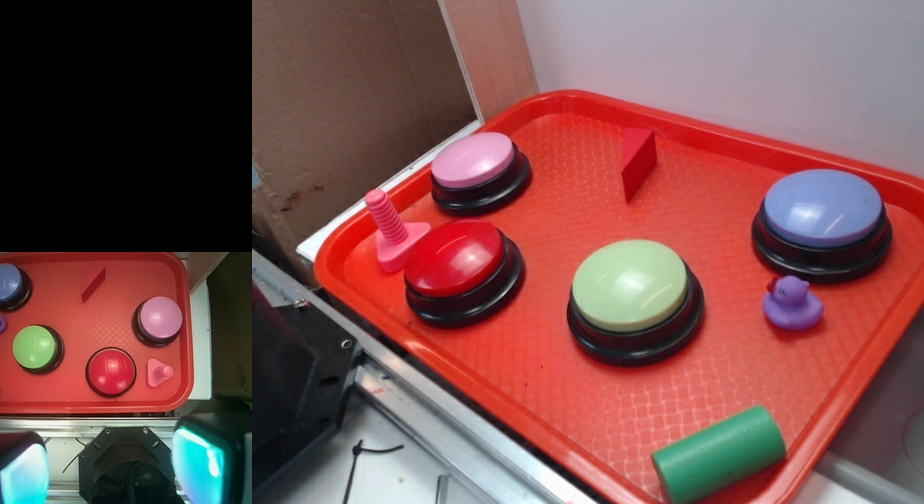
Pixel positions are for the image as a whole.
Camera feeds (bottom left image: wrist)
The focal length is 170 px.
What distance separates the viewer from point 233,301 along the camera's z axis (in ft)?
1.062

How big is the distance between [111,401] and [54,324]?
170mm

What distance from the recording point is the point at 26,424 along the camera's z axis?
0.914ft

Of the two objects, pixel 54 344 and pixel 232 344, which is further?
pixel 232 344

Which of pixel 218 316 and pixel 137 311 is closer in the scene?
pixel 137 311

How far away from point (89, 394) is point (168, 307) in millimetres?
194

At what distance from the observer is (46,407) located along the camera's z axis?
10.93 inches

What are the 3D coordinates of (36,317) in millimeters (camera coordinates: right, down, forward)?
(-159, -110, 296)

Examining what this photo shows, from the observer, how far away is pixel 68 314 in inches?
11.88

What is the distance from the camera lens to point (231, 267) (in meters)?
0.313

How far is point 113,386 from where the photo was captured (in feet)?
0.901

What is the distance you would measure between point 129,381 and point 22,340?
181mm

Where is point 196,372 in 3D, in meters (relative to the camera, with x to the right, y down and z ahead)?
(0.128, -0.010, 0.320)

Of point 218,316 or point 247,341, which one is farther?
point 218,316

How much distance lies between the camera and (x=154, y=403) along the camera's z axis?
0.297 meters

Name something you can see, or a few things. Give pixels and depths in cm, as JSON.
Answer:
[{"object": "red button", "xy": [110, 370], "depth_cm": 27.0}, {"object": "red tray", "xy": [84, 402], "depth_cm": 29.2}, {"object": "small matte red wedge", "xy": [92, 282], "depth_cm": 28.8}]

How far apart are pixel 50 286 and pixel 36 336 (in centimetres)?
11.1

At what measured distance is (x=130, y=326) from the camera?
310 mm
